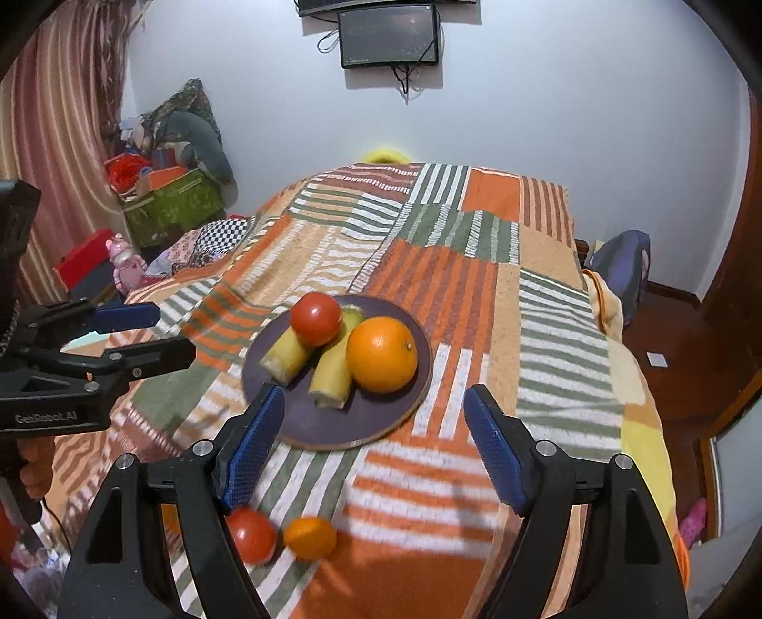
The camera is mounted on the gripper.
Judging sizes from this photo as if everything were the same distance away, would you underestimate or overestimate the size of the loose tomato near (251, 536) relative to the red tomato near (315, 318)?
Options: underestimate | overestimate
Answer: overestimate
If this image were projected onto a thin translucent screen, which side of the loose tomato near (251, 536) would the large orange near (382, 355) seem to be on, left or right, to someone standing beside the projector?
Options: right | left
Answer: right
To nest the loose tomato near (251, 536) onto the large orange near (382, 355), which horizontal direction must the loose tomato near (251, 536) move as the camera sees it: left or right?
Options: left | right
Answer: right
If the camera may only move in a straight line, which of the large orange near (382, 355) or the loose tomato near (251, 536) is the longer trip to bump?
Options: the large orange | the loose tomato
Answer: the large orange
